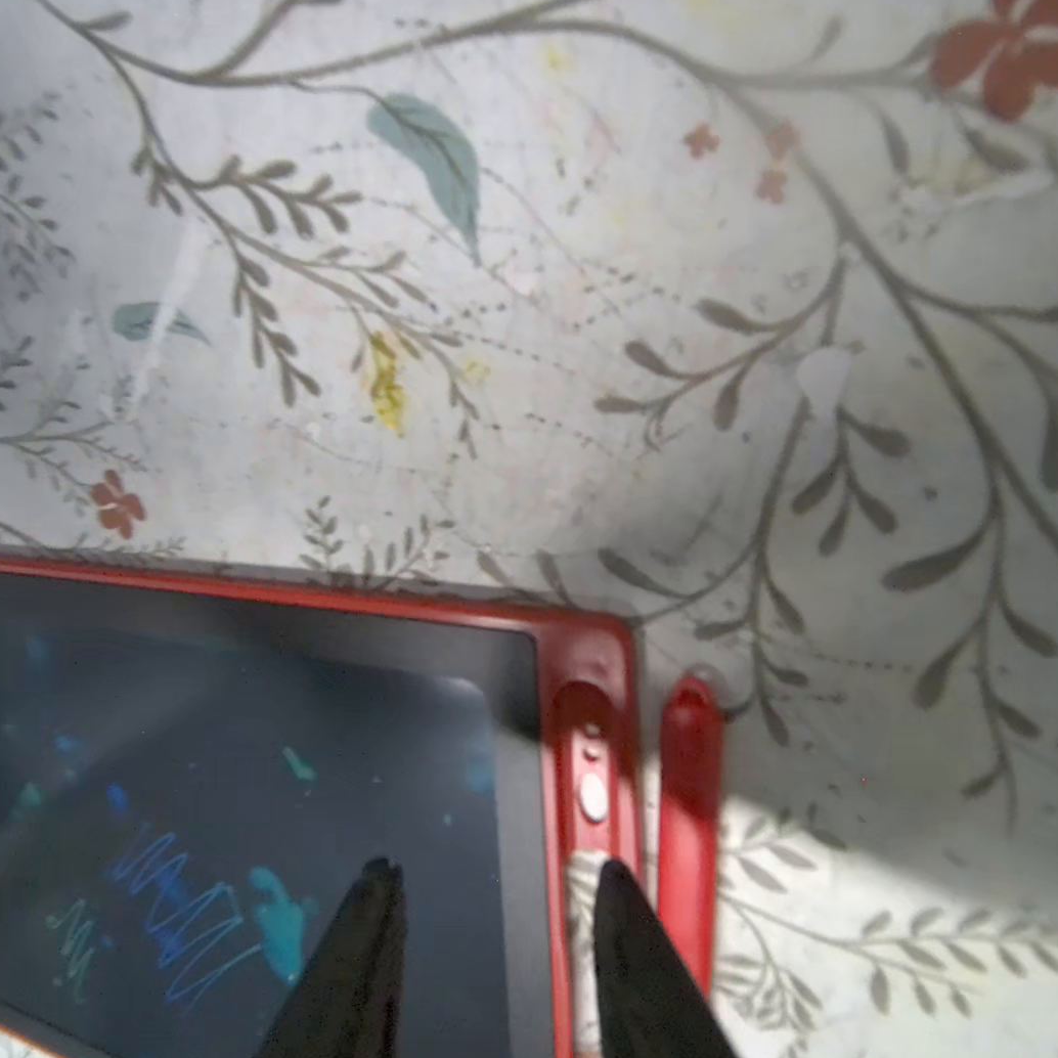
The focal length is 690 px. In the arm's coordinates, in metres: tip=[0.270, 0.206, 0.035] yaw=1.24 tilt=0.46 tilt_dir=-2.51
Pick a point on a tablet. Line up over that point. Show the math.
Tablet: at (160, 747)
Spot straight below the gripper: (556, 805)
Gap right in the image ≈ -0.090 m
Gap up in the image ≈ -0.011 m (measured in the arm's xy plane; from this camera angle, the point appears above the landing spot)
Image right, in the arm's axes = (cos(yaw), sin(yaw)) = (cos(1.24), sin(1.24)) = (0.325, 0.946)
Image up, in the arm's axes = (-sin(yaw), cos(yaw)) = (-0.946, 0.325)
Move = gap right × image right + gap up × image up = -0.090 × (0.325, 0.946) + (-0.011) × (-0.946, 0.325) = (-0.019, -0.089) m
New position = tip + move = (0.270, 0.206) + (-0.019, -0.089) = (0.251, 0.117) m
Distance to move = √((-0.019)² + (-0.089)²) = 0.091 m
Lined up before moving (within 0.02 m)? 0.091 ≥ 0.02, so no
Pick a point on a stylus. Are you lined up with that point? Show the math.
Stylus: at (692, 717)
Spot straight below the gripper: (556, 805)
Gap right in the image ≈ 0.021 m
Gap up in the image ≈ 0.018 m
Image right, in the arm's axes = (cos(yaw), sin(yaw)) = (cos(1.24), sin(1.24)) = (0.325, 0.946)
Image up, in the arm's axes = (-sin(yaw), cos(yaw)) = (-0.946, 0.325)
Move = gap right × image right + gap up × image up = 0.021 × (0.325, 0.946) + 0.018 × (-0.946, 0.325) = (-0.010, 0.026) m
New position = tip + move = (0.270, 0.206) + (-0.010, 0.026) = (0.260, 0.232) m
Distance to move = √((-0.010)² + 0.026²) = 0.028 m
Lined up (within 0.02 m)? 0.028 ≥ 0.02, so no
